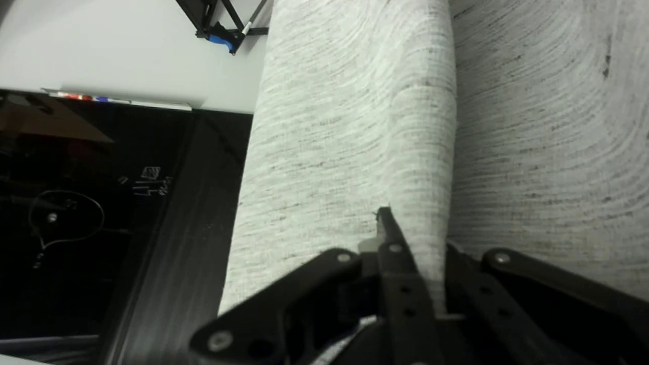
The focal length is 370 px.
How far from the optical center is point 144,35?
162.8cm

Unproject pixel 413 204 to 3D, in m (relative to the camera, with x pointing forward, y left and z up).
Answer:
(0.141, -0.034, -0.008)

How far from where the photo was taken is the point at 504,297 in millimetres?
95

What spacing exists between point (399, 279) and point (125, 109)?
1806 mm

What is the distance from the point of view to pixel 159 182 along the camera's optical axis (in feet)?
5.095

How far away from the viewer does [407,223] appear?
0.138 m

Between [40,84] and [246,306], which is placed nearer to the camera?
[246,306]

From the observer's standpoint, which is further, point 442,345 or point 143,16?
point 143,16

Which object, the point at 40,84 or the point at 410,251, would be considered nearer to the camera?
the point at 410,251

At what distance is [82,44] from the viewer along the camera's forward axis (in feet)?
5.373

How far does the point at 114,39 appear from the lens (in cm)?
163.8

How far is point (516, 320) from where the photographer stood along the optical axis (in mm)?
86

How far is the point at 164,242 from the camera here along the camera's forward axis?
1466 millimetres

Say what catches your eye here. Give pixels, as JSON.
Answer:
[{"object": "black panel", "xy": [100, 284]}]

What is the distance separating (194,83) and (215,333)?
64.06 inches

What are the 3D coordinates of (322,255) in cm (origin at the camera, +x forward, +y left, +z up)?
(12.3, 0.1, -2.4)

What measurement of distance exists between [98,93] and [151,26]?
0.370 metres

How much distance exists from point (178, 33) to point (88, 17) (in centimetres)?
44.5
